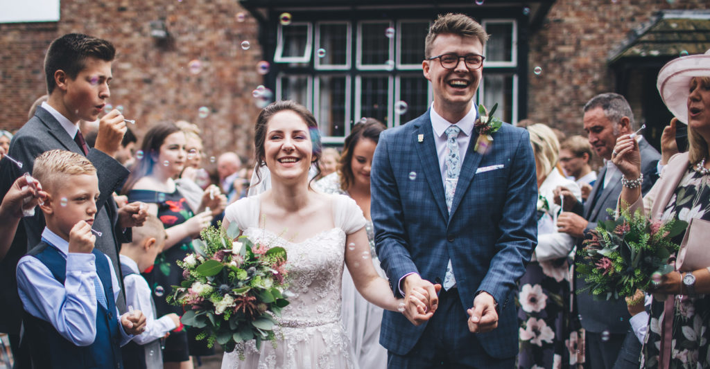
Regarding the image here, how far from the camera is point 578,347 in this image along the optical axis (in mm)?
4621

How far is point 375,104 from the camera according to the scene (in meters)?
11.3

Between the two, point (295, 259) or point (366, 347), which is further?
point (366, 347)

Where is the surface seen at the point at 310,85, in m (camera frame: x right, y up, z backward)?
(-1.00, 2.22, -11.39)

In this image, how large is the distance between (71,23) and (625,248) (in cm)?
1304

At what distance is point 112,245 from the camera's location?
3.12 m

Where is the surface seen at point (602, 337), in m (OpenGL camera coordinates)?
(1.78, -1.10, -3.65)

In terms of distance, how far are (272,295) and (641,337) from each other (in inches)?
89.1

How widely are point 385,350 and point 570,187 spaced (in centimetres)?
236

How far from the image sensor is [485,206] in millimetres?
2500

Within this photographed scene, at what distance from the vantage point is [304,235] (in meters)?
2.78

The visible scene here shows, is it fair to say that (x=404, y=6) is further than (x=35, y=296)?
Yes

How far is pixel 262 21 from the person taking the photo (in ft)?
36.8

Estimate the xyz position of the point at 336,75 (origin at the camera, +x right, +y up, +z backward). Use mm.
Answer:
(-412, 2440, -11391)

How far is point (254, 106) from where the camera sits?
37.2ft

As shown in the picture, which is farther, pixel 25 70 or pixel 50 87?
pixel 25 70

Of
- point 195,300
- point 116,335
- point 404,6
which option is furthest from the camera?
point 404,6

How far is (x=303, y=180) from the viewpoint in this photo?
286 centimetres

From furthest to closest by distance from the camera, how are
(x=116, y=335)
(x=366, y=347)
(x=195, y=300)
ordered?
1. (x=366, y=347)
2. (x=116, y=335)
3. (x=195, y=300)

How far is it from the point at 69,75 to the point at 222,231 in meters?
1.54

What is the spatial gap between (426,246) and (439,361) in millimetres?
560

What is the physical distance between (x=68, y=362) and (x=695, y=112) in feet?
11.5

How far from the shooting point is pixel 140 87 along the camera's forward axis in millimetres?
11656
